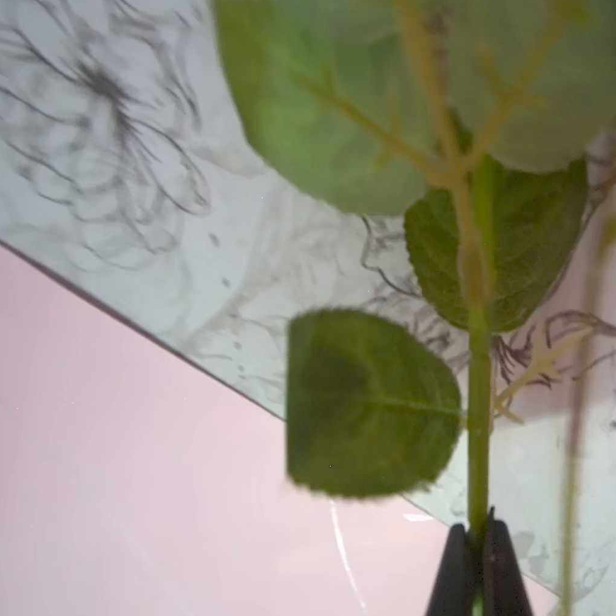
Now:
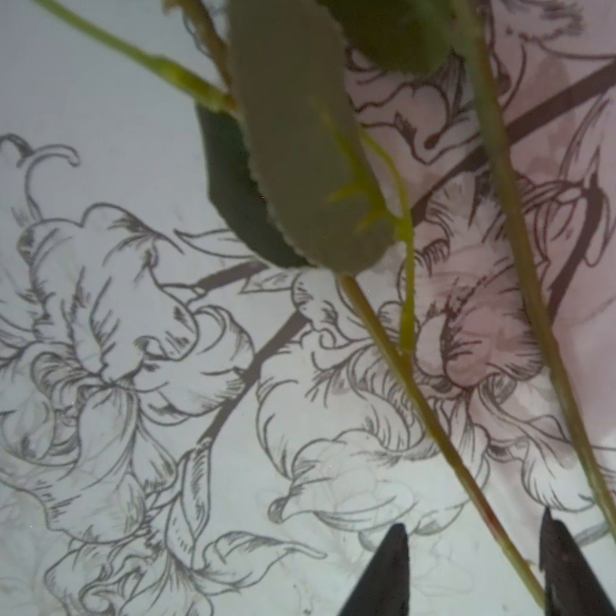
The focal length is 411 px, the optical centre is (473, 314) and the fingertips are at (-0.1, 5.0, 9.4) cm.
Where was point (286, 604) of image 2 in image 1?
[595, 411]
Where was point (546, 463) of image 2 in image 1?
out of view
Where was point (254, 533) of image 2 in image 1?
[598, 318]
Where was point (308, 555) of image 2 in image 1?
out of view
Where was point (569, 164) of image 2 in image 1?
out of view
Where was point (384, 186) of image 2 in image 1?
out of view
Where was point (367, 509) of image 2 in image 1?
out of view
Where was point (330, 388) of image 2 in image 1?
out of view
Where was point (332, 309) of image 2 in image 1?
out of view
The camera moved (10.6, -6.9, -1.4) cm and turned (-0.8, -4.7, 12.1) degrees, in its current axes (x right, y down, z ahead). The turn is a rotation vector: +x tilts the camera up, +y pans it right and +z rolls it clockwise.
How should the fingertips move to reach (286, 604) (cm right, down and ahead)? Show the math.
Same point in image 1: (595, 411)
Lens distortion: small
With the camera's turn undone = (595, 411) rotated by (0.8, 4.7, -12.1) degrees = (650, 376)
Disparity in x = 650 − 286 = 364 px
Pixels from centre = 650 − 473 = 177 px
Depth = (focal length × move right − pixels from centre × move ahead) ÷ disparity = (411 × 10.6 − 177 × (-1.4)) ÷ 364 = (4356.6 − (-247.8)) ÷ 364 = 4604.4 ÷ 364 = 12.6 cm
Right of the camera ≈ -5.8 cm
Down from the camera ≈ 8.3 cm
From the fingertips = (right, down, depth) − fingertips = (-5.8, 8.3, 12.6) − (-0.1, 5.0, 9.4) = (-5.7, 3.3, 3.2) cm
Is that point where the fingertips would close? no
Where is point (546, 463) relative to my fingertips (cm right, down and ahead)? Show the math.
Same point in image 1: out of view, so can't triangulate
Depth ≈ 11.0 cm
Right of the camera ≈ 2.0 cm
Down from the camera ≈ 3.7 cm
From the fingertips = (right, down, depth) − fingertips = (2.0, 3.7, 11.0) − (-0.1, 5.0, 9.4) = (2.1, -1.3, 1.6) cm
Is that point where the fingertips would close? no
